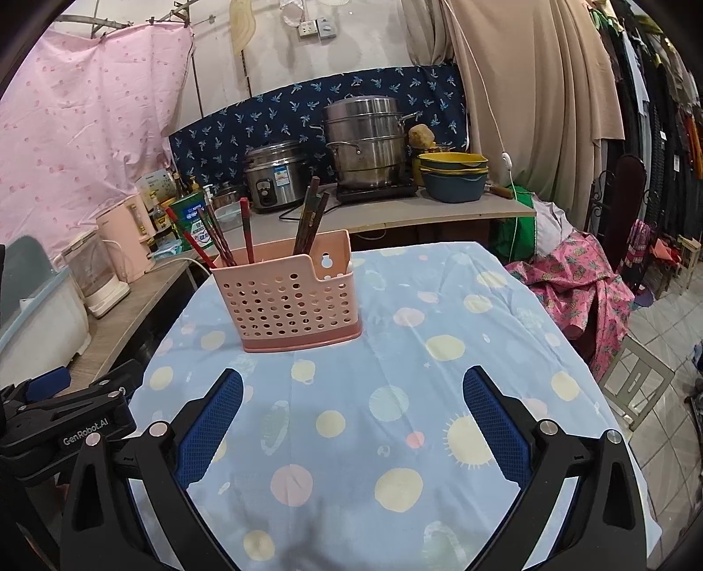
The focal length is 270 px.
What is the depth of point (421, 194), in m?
0.913
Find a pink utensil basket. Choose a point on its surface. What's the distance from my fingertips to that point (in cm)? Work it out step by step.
Where the fingertips would meet: at (355, 370), depth ≈ 12.9 cm
Pink utensil basket: at (284, 302), depth ≈ 34.9 cm
Ahead = object depth - fingertip depth = 34.9 - 12.9 = 22.0 cm
Right of the fingertips ≈ -9.1 cm
Down from the fingertips ≈ -2.7 cm
Distance = sqrt(ahead^2 + right^2 + down^2) = sqrt(22.0^2 + (-9.1)^2 + (-2.7)^2) = 24.0 cm
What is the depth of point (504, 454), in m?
0.068
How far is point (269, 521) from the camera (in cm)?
18.8
